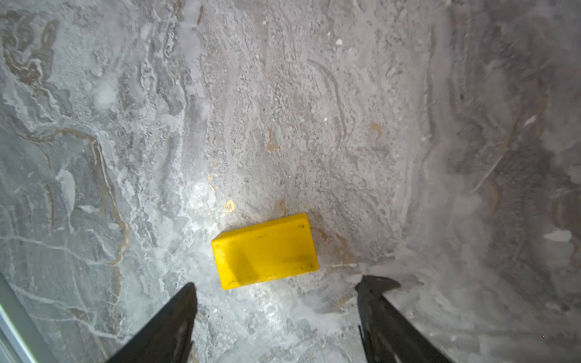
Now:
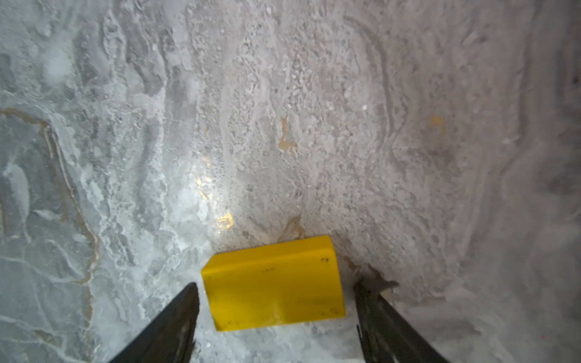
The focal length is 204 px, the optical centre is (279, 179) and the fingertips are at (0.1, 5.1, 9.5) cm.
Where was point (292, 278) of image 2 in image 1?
[278, 242]
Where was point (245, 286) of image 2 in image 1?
[244, 250]
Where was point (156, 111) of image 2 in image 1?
[177, 126]
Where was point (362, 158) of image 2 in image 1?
[326, 155]
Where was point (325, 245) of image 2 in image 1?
[302, 216]
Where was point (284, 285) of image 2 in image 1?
[273, 248]
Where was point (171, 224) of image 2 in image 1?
[187, 211]
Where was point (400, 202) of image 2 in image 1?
[355, 185]
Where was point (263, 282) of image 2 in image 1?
[257, 246]
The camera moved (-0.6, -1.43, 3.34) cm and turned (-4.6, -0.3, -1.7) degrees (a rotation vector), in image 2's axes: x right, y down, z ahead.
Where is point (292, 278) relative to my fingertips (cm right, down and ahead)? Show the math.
Match in image 1: (278, 242)
Lens distortion: small
Corrected for the turn = (278, 242) rotated by (4.6, 0.3, 1.7) degrees = (277, 224)
Shift in y = 224 - 278 = -54 px
Pixels from centre = 224 - 179 = 45 px
Depth = (focal length * move down - pixels from centre * move ahead) / shift = (204 * (-1.43) - 45 * 3.34) / (-54) = (-291.72 - 150.3) / (-54) = -442.02 / (-54) = 8.2 cm
Right of the camera: about 0.5 cm
Down from the camera: about 3.7 cm
From the fingertips = (right, down, depth) - fingertips = (0.5, 3.7, 8.2) - (0.1, 5.1, 9.5) = (0.4, -1.4, -1.3) cm
Would the fingertips close on that exact spot? maybe
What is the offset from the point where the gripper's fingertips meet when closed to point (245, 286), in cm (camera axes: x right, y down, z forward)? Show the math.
Match in image 1: (244, 250)
Lens distortion: small
Corrected for the turn = (244, 250) rotated by (4.6, 0.3, 1.7) degrees = (244, 231)
Shift in y = 231 - 286 = -55 px
Pixels from centre = 231 - 179 = 52 px
Depth = (focal length * move down - pixels from centre * move ahead) / shift = (204 * (-1.43) - 52 * 3.34) / (-55) = (-291.72 - 173.68) / (-55) = -465.4 / (-55) = 8.5 cm
Right of the camera: about -1.4 cm
Down from the camera: about 4.1 cm
From the fingertips = (right, down, depth) - fingertips = (-1.4, 4.1, 8.5) - (0.1, 5.1, 9.5) = (-1.5, -1.0, -1.0) cm
Would the fingertips close on that exact spot? maybe
